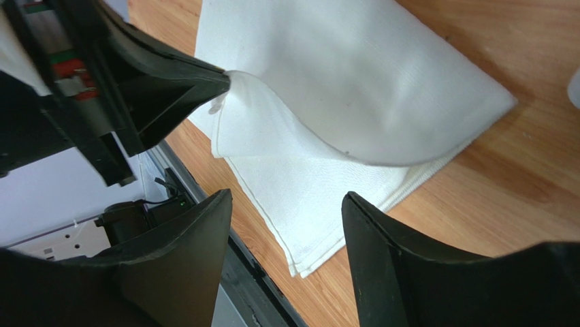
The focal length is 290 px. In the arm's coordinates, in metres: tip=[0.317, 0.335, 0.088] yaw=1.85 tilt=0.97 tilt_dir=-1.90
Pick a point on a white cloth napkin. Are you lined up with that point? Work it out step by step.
White cloth napkin: pixel (363, 92)
Going straight down, the gripper lands at: (370, 161)
Gap right in the image ≈ -0.009 m
Gap up in the image ≈ 0.043 m
Image right, in the arm's axes = (cos(yaw), sin(yaw)) = (cos(1.85), sin(1.85)) = (-0.276, 0.961)
Image up, in the arm's axes = (-sin(yaw), cos(yaw)) = (-0.961, -0.276)
Move = gap right × image right + gap up × image up = -0.009 × (-0.276, 0.961) + 0.043 × (-0.961, -0.276) = (-0.039, -0.021) m
Goal = tip + move = (0.317, 0.335) + (-0.039, -0.021) = (0.278, 0.314) m
Distance to move = √((-0.039)² + (-0.021)²) = 0.044 m
Lined up (within 0.02 m)? 0.044 ≥ 0.02, so no
